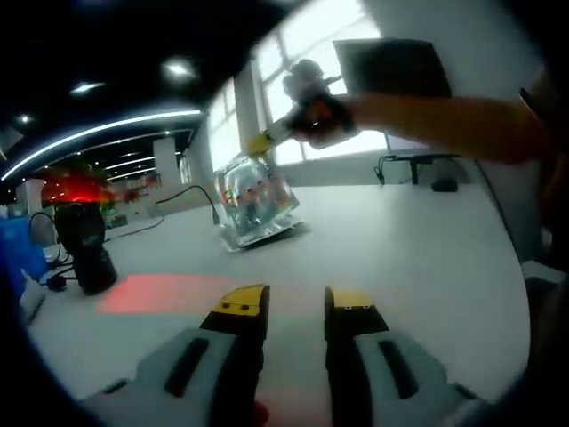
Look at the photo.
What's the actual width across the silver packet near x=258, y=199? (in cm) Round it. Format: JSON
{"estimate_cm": 13}
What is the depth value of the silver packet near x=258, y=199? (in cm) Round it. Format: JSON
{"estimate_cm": 34}
